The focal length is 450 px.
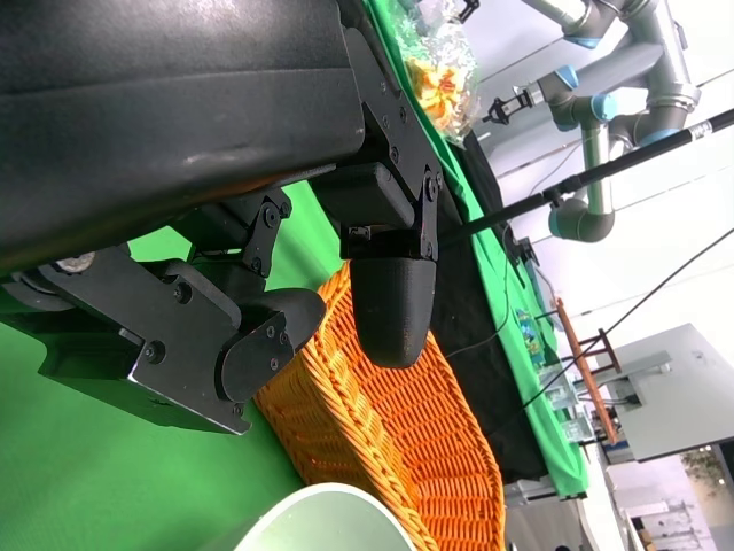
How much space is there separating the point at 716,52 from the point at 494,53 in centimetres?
67.3

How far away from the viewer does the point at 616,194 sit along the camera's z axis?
1.62 m

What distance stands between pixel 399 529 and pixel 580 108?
1207 millimetres

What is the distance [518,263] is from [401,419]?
36.35 inches

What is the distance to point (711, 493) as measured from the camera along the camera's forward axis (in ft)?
16.73

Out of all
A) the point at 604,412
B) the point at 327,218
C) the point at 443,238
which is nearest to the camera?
the point at 327,218

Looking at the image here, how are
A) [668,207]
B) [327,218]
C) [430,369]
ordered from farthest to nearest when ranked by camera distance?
1. [668,207]
2. [327,218]
3. [430,369]

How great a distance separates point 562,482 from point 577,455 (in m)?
0.08

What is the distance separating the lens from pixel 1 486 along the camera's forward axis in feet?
0.59

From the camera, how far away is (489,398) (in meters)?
0.96

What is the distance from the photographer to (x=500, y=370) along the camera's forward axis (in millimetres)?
929

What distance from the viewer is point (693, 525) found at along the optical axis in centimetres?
523.7

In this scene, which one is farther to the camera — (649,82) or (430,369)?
(649,82)

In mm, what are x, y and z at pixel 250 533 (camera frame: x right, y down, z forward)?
(-42, 87, 151)

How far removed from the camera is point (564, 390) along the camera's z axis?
3.197 ft

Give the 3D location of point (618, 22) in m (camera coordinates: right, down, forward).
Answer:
(0.708, -0.737, 1.284)

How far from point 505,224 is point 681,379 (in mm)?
678

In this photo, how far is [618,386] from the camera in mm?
1348

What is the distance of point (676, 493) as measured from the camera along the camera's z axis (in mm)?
5227

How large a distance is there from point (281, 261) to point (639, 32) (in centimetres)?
134.4

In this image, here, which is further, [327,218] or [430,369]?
[327,218]

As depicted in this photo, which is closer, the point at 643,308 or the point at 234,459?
the point at 234,459

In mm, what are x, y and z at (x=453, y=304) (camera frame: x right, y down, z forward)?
(155, 56, 889)
